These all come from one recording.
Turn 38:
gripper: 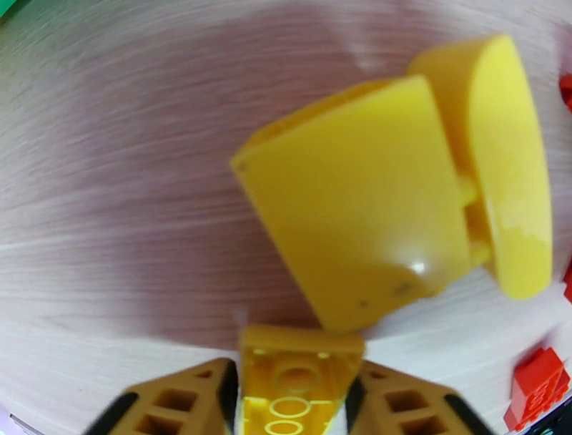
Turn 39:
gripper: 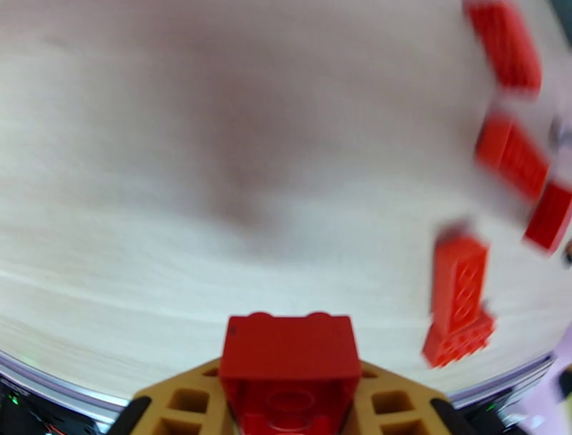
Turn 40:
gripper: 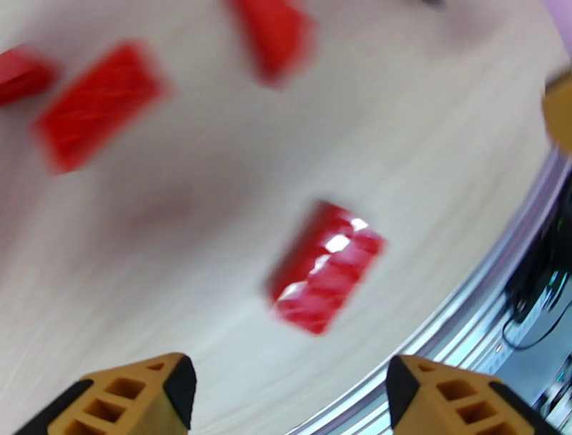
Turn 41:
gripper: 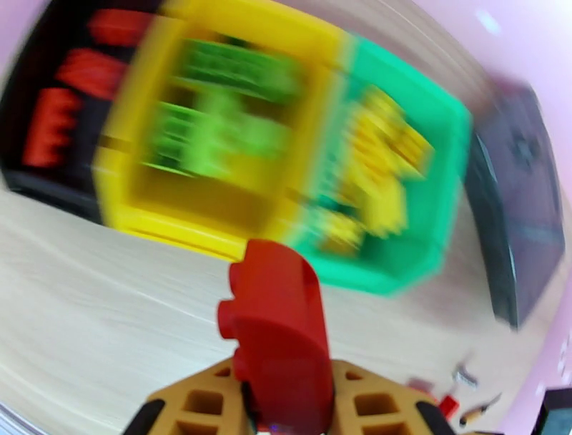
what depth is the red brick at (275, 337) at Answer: 0.055 metres
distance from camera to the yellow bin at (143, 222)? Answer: 0.186 metres
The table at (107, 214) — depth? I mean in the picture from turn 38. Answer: 0.077 metres
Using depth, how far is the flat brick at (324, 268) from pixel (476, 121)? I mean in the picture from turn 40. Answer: 0.149 metres
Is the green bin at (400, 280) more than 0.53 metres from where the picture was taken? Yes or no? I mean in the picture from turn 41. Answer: No
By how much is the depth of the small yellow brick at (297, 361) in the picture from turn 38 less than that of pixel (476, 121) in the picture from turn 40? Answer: 0.098 metres
